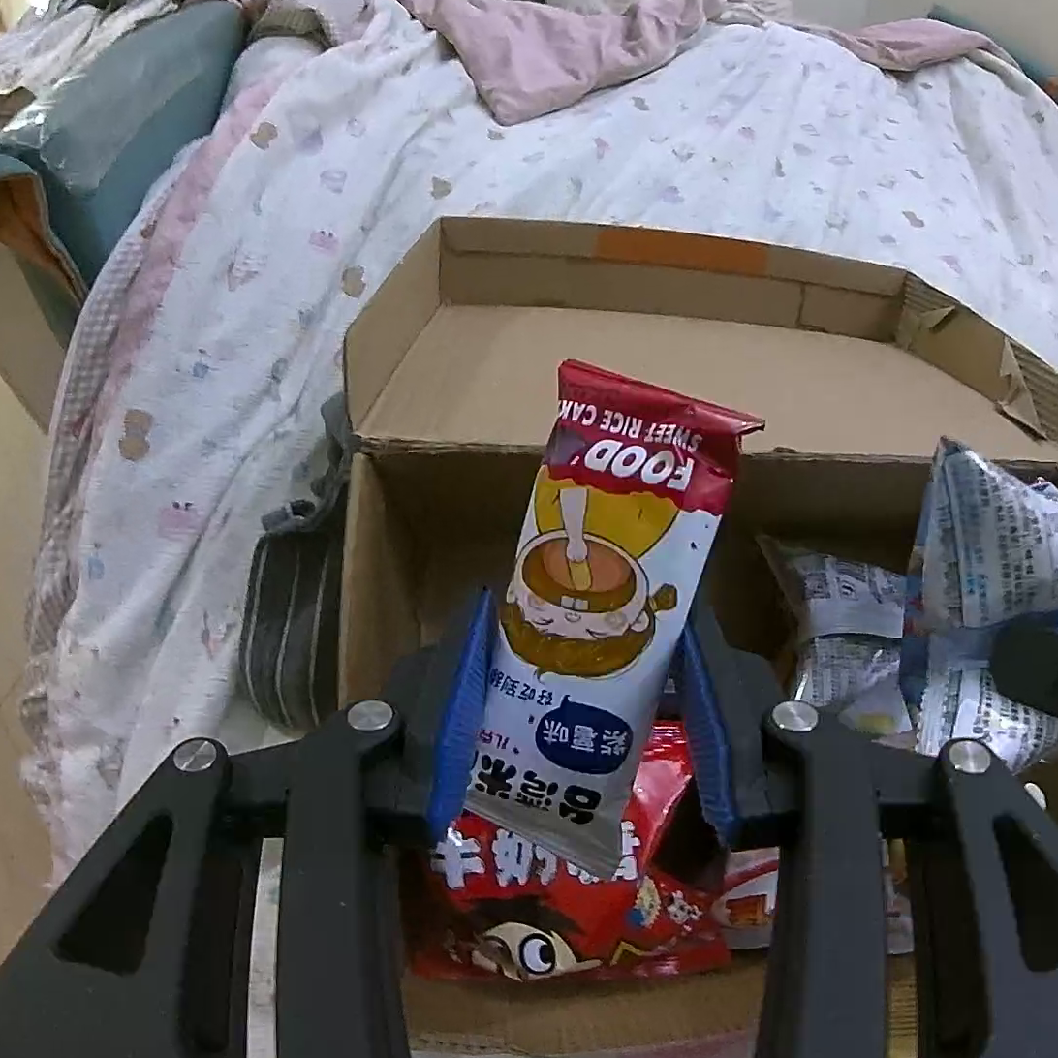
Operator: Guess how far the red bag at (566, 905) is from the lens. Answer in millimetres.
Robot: 138 millimetres.
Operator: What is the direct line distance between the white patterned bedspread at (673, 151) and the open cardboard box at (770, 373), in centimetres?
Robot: 37.4 centimetres.
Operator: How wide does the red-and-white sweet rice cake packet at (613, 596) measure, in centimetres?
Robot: 3.3 centimetres.
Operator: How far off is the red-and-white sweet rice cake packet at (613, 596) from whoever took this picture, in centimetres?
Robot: 10.4 centimetres.
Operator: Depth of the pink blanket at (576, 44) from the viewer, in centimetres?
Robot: 62.1 centimetres.
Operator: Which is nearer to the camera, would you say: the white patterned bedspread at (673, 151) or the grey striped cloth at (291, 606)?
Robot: The grey striped cloth.
